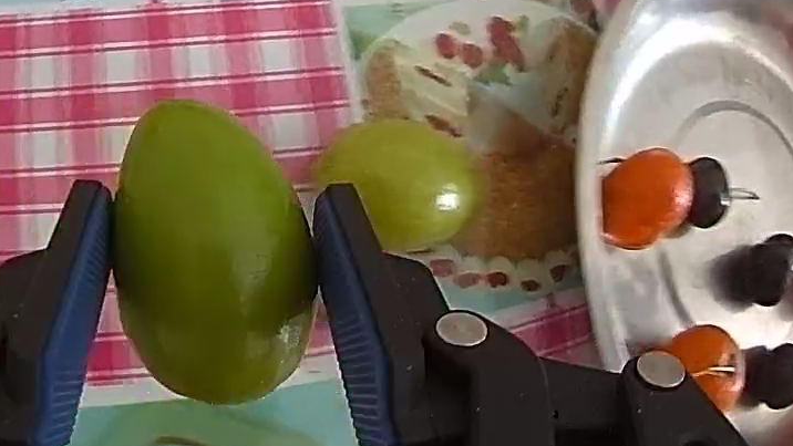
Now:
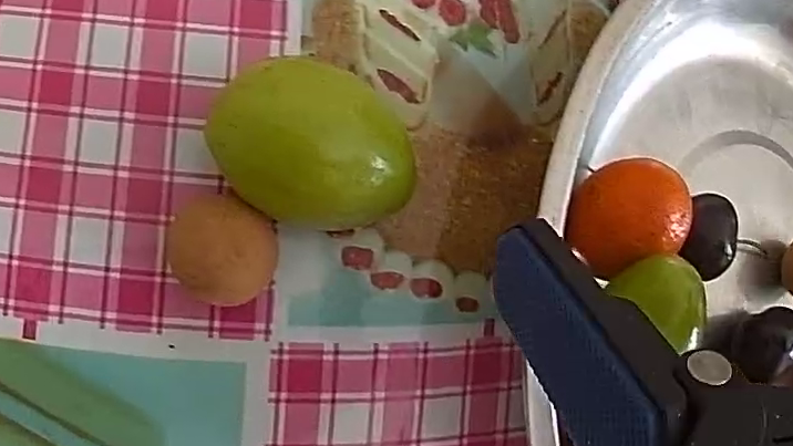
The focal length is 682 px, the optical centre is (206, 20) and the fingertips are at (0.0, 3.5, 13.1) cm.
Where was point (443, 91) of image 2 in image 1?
[478, 122]
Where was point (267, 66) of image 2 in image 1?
[345, 131]
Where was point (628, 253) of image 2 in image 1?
[648, 218]
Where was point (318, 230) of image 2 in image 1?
[408, 253]
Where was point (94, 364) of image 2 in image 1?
[255, 403]
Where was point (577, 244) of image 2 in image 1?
[607, 220]
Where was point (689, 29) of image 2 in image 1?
[659, 29]
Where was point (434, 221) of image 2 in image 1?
[492, 227]
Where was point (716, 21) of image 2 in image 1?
[679, 17]
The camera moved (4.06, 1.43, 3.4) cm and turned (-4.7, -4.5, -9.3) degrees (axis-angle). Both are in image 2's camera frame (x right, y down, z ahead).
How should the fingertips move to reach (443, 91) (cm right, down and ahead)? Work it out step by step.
Match in image 1: (478, 122)
Lens distortion: too large to triangulate
Estimated depth ≈ 19.2 cm
Right of the camera ≈ 7.0 cm
Down from the camera ≈ 2.1 cm
Offset = (right, down, depth) − fingertips = (7.0, 2.1, 19.2) − (0.0, 3.5, 13.1) = (7.0, -1.4, 6.1) cm
Is that point where the fingertips would close? no
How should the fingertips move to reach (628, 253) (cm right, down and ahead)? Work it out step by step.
Match in image 1: (648, 218)
Lens distortion: too large to triangulate
Estimated depth ≈ 14.8 cm
Right of the camera ≈ 11.2 cm
Down from the camera ≈ 6.2 cm
Offset = (right, down, depth) − fingertips = (11.2, 6.2, 14.8) − (0.0, 3.5, 13.1) = (11.2, 2.7, 1.7) cm
Is that point where the fingertips would close? no
